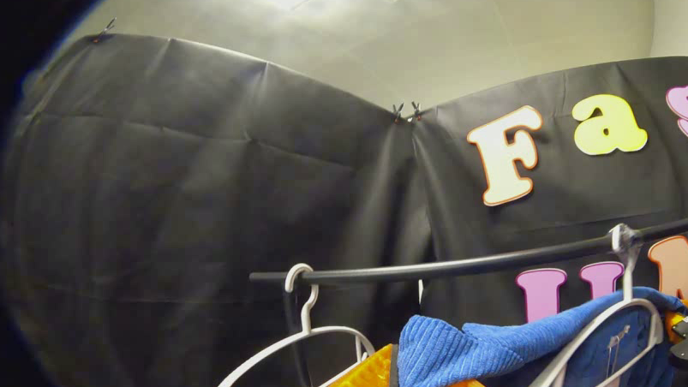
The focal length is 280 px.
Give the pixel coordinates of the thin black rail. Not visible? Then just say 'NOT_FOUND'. <456, 268>
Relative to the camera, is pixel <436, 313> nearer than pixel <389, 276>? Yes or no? No
